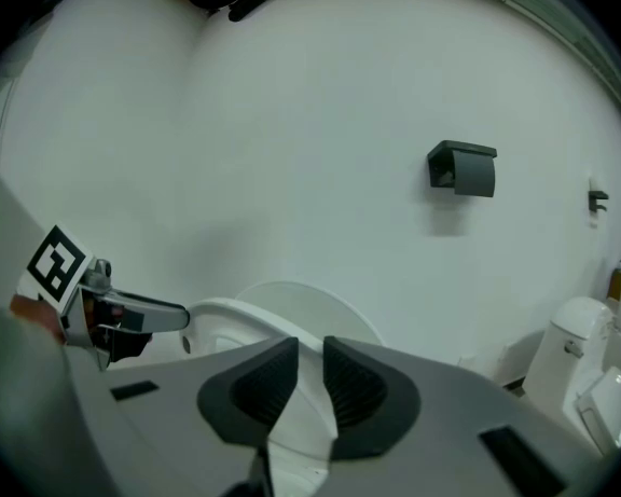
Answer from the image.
<question>Is it the case that the point at <247, 300> lies farther from the camera than the point at <386, 239>?</question>
<answer>no</answer>
<question>Compute the depth of the point at <293, 251> in camera coordinates. Reply in plain English.</question>
<answer>The point at <293, 251> is at a depth of 0.514m.</answer>
<question>Is the point at <245, 173> out past 0.2m from the camera?</question>
<answer>yes</answer>
